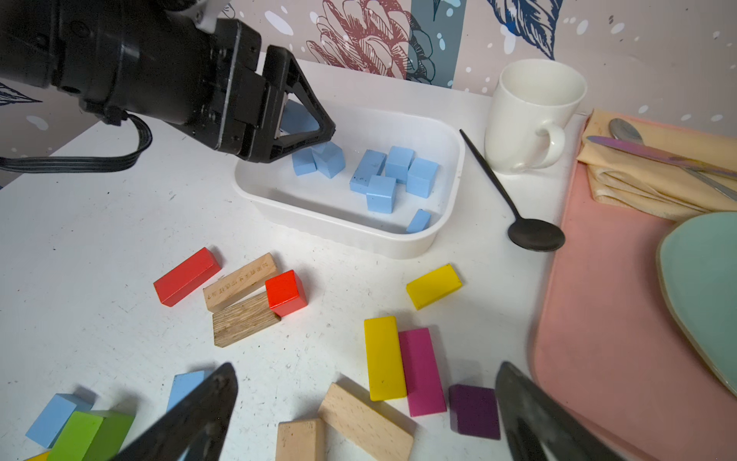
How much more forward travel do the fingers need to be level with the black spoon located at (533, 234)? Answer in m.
The black spoon located at (533, 234): 0.177 m.
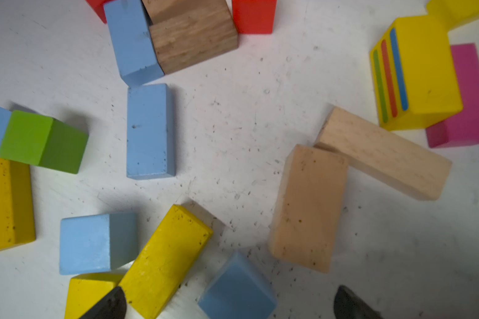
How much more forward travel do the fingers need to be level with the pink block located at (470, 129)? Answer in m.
The pink block located at (470, 129): 0.063 m.
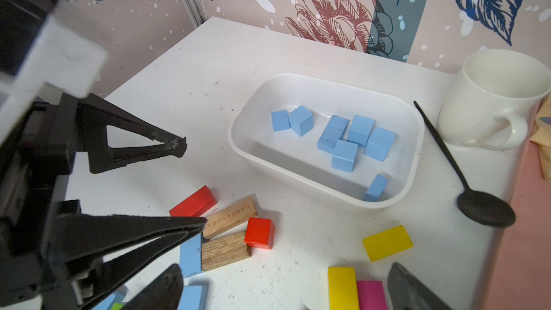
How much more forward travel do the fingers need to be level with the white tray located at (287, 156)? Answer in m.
The white tray located at (287, 156): 0.237 m.
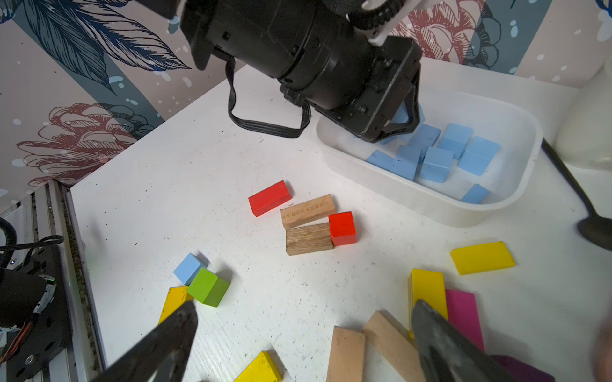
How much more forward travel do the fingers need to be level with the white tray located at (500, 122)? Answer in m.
The white tray located at (500, 122): 0.217 m.
